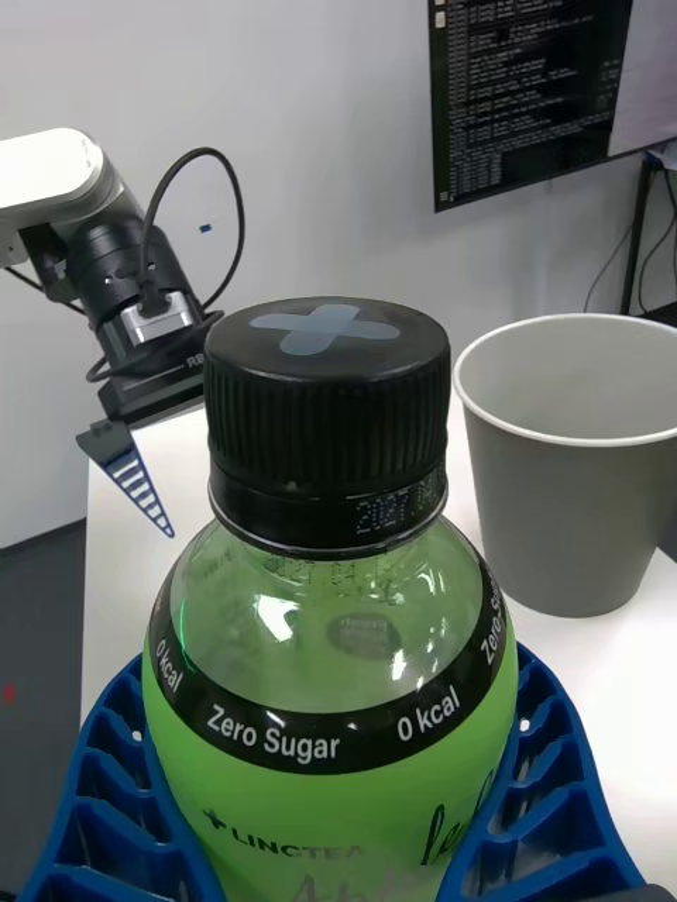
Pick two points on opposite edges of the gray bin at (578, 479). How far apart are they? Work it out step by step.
Real span ≈ 28.9 cm
Edge pixels: (564, 314), (564, 616)
Span in the image = 616 − 314 = 302 px
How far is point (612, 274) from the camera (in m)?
2.239
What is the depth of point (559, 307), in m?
2.234
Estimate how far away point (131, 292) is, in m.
0.424
